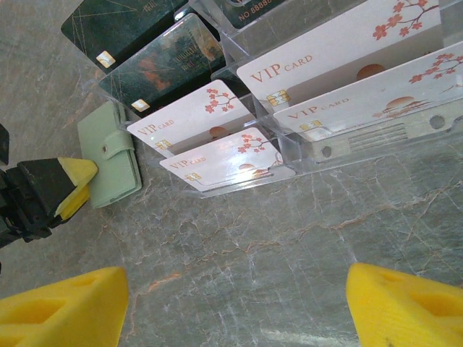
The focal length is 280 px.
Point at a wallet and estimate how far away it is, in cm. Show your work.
Pixel: (106, 144)
Edges: (97, 108), (118, 200)
Apparent span = sqrt((118 - 97)**2 + (200 - 108)**2) = 94 px
True span ~ 11.0 cm
Distance = focal length * true span / apparent span = 280 * 11.0 / 94 = 32.8 cm
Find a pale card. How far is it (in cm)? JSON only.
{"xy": [203, 117], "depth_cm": 17.6}
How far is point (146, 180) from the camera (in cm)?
29.4
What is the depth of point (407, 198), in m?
0.160
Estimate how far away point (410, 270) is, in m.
0.159
